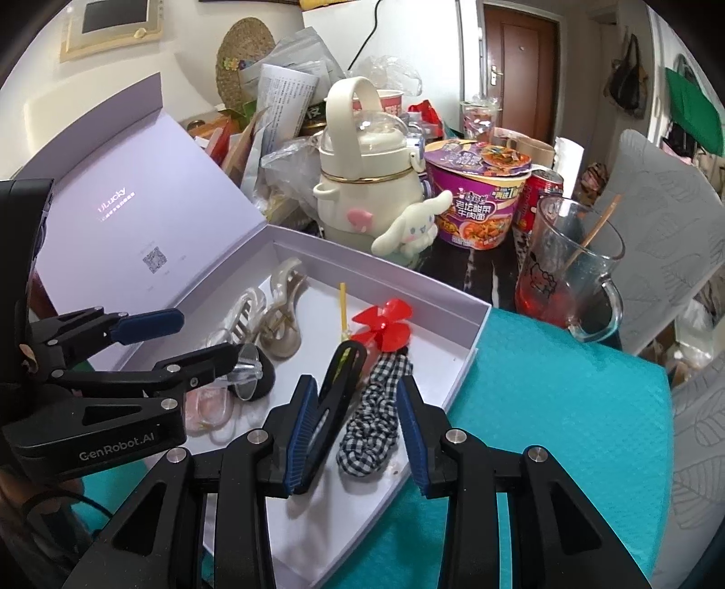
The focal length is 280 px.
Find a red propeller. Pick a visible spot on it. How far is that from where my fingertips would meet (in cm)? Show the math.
Where the fingertips would meet: at (358, 386), depth ≈ 12.9 cm
Red propeller: at (391, 334), depth ≈ 19.4 cm
Ahead = object depth - fingertip depth = 19.4 - 12.9 = 6.5 cm
Right of the fingertips ≈ 2.3 cm
Down from the fingertips ≈ -1.9 cm
Total distance = √(ahead² + right² + down²) = √(6.5² + 2.3² + (-1.9)²) = 7.2 cm
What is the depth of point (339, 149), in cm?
17.7
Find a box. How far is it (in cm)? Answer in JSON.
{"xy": [316, 528], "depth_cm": 14.0}
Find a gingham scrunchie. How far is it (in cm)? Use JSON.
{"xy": [371, 434], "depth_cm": 15.8}
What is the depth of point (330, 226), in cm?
23.4
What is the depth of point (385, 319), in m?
0.206
